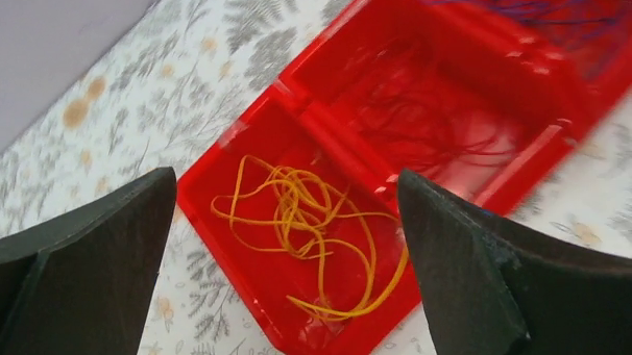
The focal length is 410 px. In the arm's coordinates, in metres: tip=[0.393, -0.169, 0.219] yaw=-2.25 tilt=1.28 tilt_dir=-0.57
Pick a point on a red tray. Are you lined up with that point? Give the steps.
Red tray: pixel (503, 84)
Spot straight below the gripper: (376, 239)
Gap right in the image ≈ 0.104 m
Gap up in the image ≈ 0.098 m
Image right, in the arm's axes = (cos(yaw), sin(yaw)) = (cos(-2.25), sin(-2.25)) = (-0.628, -0.778)
Image up, in the arm's axes = (-sin(yaw), cos(yaw)) = (0.778, -0.628)
Move = gap right * image right + gap up * image up = 0.104 * (-0.628, -0.778) + 0.098 * (0.778, -0.628) = (0.011, -0.142) m
Goal = tip + move = (0.393, -0.169) + (0.011, -0.142) = (0.404, -0.311) m
Distance to move = sqrt(0.011^2 + (-0.142)^2) = 0.142 m
Lined up (within 0.02 m)? 0.142 >= 0.02, so no
